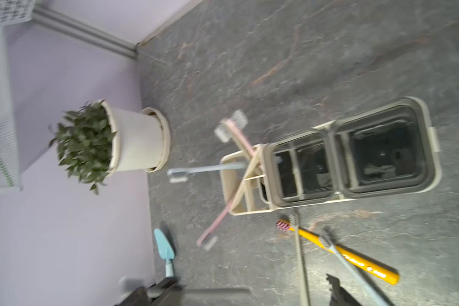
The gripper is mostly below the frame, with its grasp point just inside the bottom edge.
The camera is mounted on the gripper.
How far is the grey toothbrush at pixel (305, 303) from the tool's pointing line, up or down, in the wrist camera image, in cm? -> Down 24.5 cm
State the distance between the gripper fingertips and the yellow toothbrush at pixel (359, 261). Report lengths in cm. -> 27.4 cm
Along the approach axis only, how far from the fingertips to the grey toothbrush at pixel (305, 303), in cm? -> 17.0 cm
